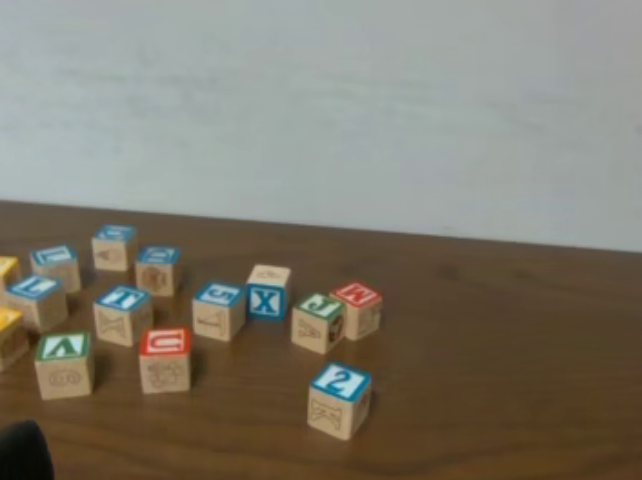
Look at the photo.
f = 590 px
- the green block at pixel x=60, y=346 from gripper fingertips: 33 cm
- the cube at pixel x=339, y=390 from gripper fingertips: 26 cm
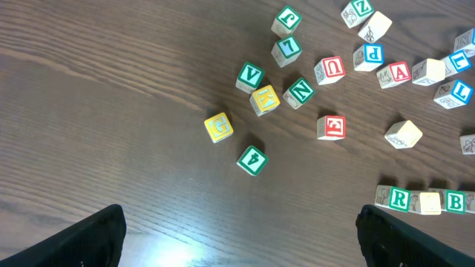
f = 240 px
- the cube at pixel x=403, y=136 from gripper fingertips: 34 cm
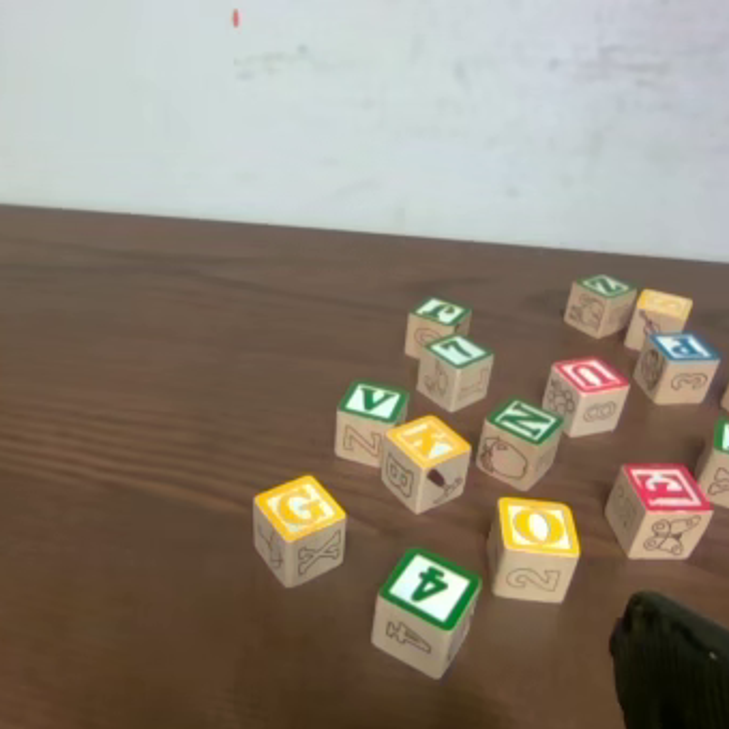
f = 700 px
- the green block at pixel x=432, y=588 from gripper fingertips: 18 cm
